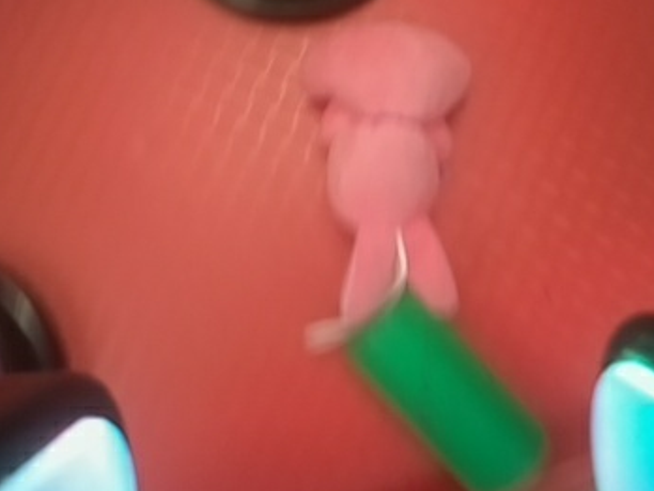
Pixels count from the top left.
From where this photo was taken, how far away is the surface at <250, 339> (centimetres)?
The camera is 20.7 cm from the surface at <250, 339>.

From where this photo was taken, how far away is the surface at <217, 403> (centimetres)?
The camera is 20.7 cm from the surface at <217, 403>.

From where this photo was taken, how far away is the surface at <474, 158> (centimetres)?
The camera is 20.5 cm from the surface at <474, 158>.

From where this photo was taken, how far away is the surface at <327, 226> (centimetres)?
The camera is 20.6 cm from the surface at <327, 226>.

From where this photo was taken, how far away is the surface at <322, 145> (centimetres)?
The camera is 19.1 cm from the surface at <322, 145>.

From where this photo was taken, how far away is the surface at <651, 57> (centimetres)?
The camera is 20.4 cm from the surface at <651, 57>.

